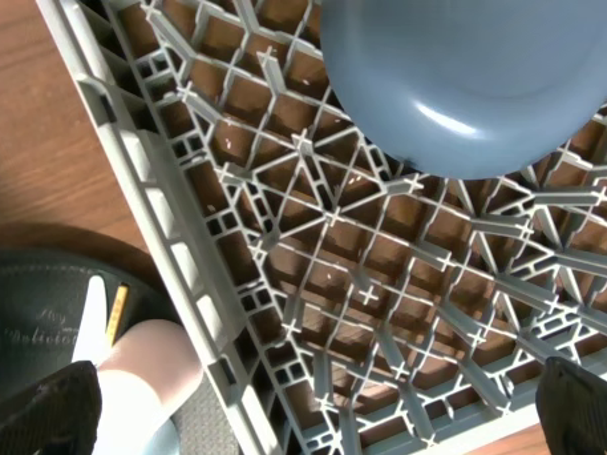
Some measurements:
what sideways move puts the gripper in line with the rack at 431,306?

right: 0.093 meters

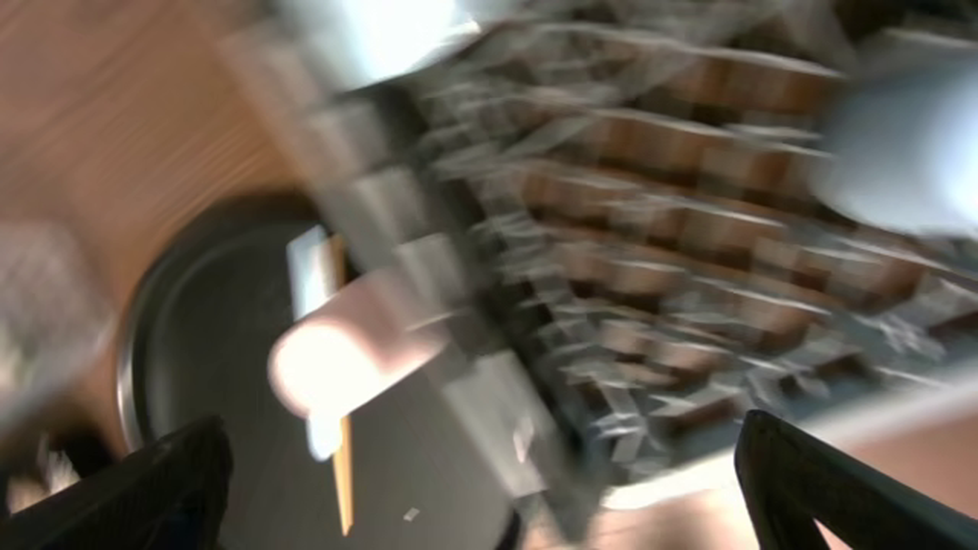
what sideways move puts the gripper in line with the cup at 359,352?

left: 0.068 meters

